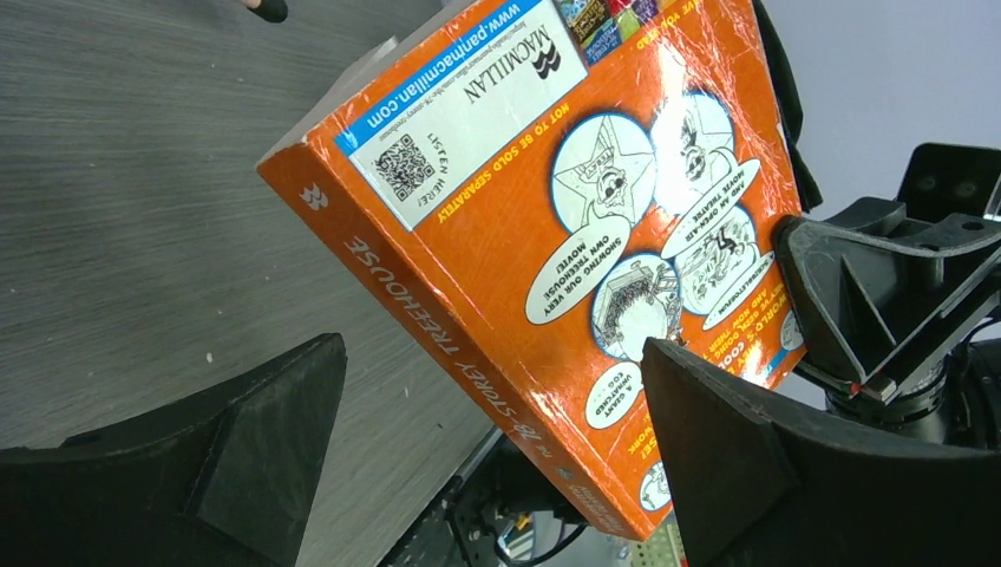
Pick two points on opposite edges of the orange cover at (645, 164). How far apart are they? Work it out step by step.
Real size ≈ 14.4 cm
Opposite edges: (439, 362), (762, 53)
Apparent size = √((762 − 439)² + (362 − 53)²) = 447 px
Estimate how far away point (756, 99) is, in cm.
16.9
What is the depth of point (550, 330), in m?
0.151
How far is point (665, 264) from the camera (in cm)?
16.9
